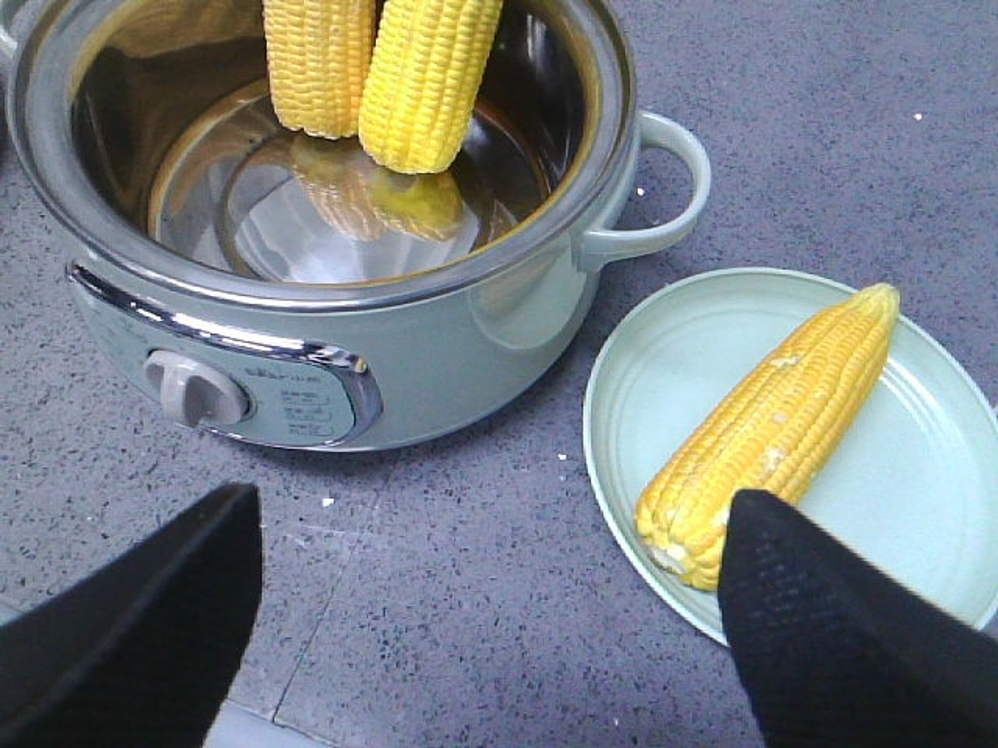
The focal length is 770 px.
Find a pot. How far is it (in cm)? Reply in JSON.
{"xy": [195, 209], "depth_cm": 37.9}
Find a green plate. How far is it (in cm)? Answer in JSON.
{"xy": [906, 491], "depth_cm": 36.3}
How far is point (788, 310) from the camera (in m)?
0.406
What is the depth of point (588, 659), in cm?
32.7
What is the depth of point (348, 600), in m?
0.332
